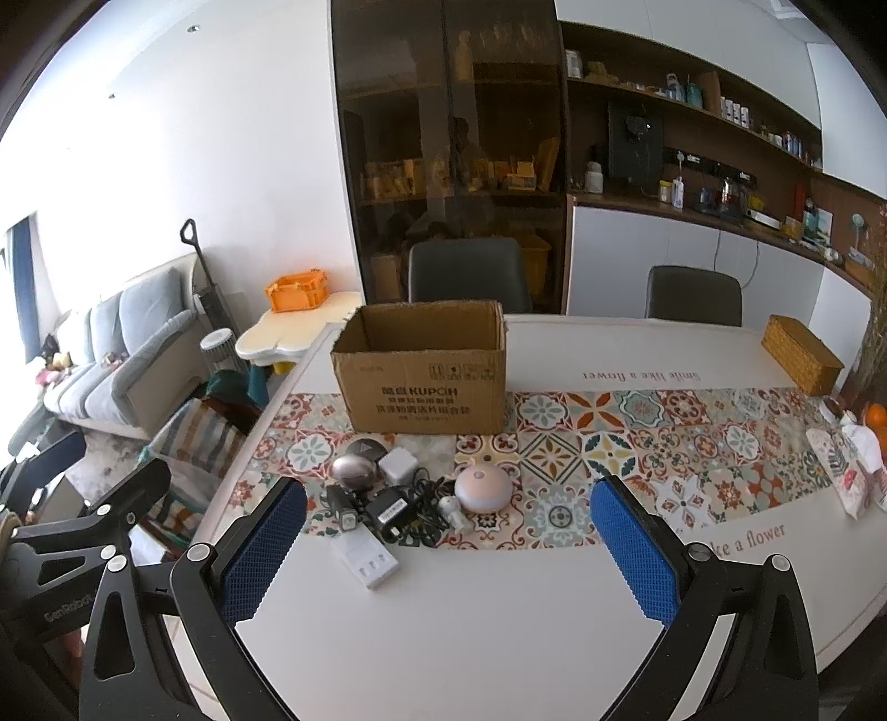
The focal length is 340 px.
Is it false that the open cardboard box at (424, 369) is bigger than the white flat battery charger at (366, 564) in real life?
(A) no
(B) yes
=> (A)
Comparing the open cardboard box at (424, 369) with the white flat battery charger at (366, 564), is it an error to call the open cardboard box at (424, 369) the smaller one?
(A) no
(B) yes
=> (B)
